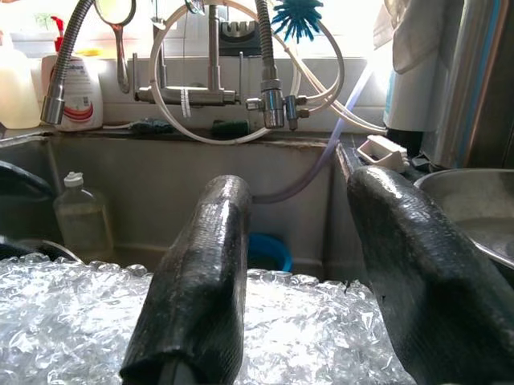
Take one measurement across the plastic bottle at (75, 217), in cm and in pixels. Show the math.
True size ~ 8.2 cm
Endpoints: (58, 221), (106, 211)
Size in pixels = sqrt((106 - 58)**2 + (221 - 211)**2) = 49 px
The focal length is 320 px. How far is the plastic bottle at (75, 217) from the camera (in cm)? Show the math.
Depth = focal length * true size / size in pixels = 320 * 8.2 / 49 = 53.6 cm
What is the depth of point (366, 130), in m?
0.452
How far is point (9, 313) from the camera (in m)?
0.110
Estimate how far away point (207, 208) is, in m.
0.074
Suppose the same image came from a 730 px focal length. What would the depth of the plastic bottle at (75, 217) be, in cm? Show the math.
Depth = focal length * true size / size in pixels = 730 * 8.2 / 49 = 122.2 cm
